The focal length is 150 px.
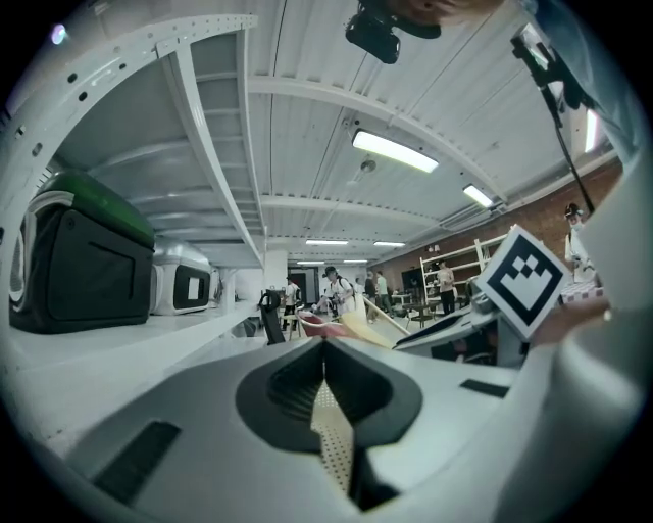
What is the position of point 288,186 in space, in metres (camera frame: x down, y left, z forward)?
(-1.285, 0.632, 2.447)

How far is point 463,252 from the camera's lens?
3.426 meters

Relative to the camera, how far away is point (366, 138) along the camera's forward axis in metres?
1.268

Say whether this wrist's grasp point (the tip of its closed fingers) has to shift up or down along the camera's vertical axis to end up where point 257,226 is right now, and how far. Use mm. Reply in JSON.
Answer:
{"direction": "up", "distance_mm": 438}

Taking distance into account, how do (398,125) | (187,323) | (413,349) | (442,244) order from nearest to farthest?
(413,349) → (187,323) → (398,125) → (442,244)

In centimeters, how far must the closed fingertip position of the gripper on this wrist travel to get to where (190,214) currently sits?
76.4

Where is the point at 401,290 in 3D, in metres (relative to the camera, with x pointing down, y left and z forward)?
(1.047, -2.718, 5.099)

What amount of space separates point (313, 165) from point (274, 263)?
12.540ft

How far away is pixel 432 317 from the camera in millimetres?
2955

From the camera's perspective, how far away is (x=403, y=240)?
483.2 cm

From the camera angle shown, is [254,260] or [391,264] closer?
[254,260]

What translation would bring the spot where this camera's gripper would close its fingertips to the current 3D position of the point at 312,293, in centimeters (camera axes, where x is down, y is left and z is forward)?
(111.9, 45.7, 535.7)

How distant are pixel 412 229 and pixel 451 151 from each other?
329.3cm

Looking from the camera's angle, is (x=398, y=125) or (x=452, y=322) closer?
(x=452, y=322)

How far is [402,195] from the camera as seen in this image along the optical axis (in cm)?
282.8

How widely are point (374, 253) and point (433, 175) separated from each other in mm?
3449

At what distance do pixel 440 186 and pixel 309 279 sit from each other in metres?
4.765

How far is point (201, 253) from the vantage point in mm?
538

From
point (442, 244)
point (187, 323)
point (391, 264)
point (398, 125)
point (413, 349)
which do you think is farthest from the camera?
point (391, 264)

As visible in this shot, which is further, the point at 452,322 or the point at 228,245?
the point at 228,245

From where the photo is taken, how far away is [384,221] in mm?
3914

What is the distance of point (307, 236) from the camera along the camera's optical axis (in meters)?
4.677

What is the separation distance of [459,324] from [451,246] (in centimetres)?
537.4

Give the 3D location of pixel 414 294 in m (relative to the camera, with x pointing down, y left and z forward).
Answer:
(1.152, -3.083, 4.797)

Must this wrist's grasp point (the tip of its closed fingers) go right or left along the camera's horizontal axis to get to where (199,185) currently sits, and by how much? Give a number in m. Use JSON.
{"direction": "left", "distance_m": 0.413}

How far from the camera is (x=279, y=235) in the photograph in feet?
14.695

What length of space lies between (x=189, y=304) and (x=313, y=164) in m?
2.257
